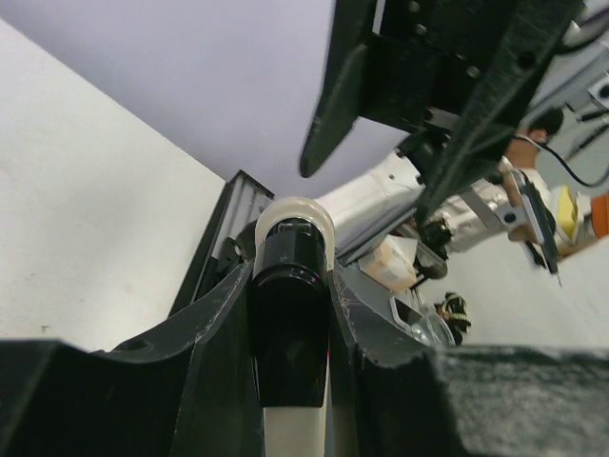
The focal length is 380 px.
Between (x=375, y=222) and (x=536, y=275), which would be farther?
(x=536, y=275)

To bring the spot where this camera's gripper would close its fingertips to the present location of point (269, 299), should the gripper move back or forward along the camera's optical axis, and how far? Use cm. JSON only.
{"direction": "back", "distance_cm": 4.5}

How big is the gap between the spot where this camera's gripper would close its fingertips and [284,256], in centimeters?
2.6

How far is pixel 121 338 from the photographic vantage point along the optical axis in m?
0.405

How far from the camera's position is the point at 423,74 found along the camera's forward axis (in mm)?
203

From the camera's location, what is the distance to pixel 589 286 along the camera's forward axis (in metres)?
2.096

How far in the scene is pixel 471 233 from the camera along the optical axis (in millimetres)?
1407

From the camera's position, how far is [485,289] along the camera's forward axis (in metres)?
2.627

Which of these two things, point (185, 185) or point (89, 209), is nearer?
point (89, 209)

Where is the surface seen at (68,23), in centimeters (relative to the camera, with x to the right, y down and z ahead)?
(-38.3, -34.3, 60.7)

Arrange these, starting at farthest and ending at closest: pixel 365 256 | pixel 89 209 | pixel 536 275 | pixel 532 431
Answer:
pixel 536 275 → pixel 365 256 → pixel 89 209 → pixel 532 431

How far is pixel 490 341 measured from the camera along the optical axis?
2396 mm

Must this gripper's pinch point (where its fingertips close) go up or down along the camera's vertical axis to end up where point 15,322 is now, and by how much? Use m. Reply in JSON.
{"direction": "down", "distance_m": 0.067}

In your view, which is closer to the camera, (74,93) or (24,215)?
(24,215)

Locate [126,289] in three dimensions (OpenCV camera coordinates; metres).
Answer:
(-0.211, 0.068, 0.444)

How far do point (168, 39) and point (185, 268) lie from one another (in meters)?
0.388

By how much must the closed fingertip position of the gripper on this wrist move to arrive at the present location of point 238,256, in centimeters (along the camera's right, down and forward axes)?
(-9.0, 1.8, 40.3)

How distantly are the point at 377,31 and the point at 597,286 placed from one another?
8.167 feet

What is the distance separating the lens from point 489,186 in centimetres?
75.0

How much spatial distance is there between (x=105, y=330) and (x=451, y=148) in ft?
1.280

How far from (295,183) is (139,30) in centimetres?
38.8

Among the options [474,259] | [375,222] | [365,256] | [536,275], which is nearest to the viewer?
[375,222]

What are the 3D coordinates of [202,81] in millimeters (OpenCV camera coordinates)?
(-178, -268, 661)

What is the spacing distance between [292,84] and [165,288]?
1.351ft

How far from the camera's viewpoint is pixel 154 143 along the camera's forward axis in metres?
0.650

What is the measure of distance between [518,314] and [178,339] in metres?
2.705

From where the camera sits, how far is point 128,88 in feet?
2.195
